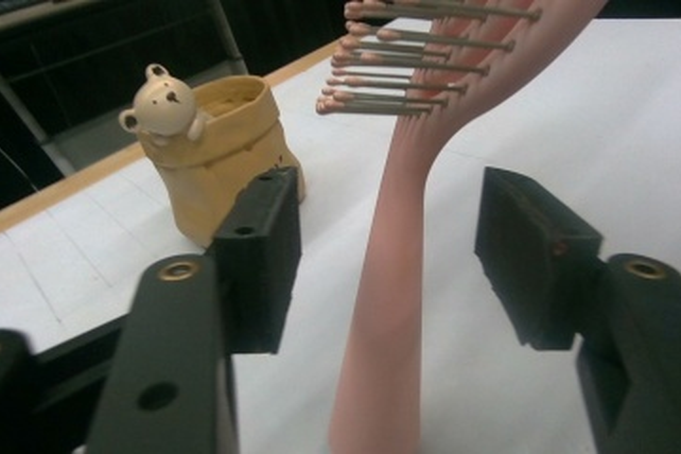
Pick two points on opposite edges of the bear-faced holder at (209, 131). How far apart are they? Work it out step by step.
True size ≈ 7.2 cm
Edge pixels: (156, 166), (277, 107)
Apparent size = sqrt((277 - 156)^2 + (166 - 107)^2) = 135 px
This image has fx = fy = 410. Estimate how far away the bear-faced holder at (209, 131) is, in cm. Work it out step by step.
Distance from the camera = focal length * true size / apparent size = 410 * 7.2 / 135 = 21.9 cm
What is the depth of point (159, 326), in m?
0.06
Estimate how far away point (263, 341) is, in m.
0.08
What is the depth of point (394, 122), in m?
0.34
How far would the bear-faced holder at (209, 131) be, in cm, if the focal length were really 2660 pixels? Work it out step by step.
Distance from the camera = focal length * true size / apparent size = 2660 * 7.2 / 135 = 141.9 cm
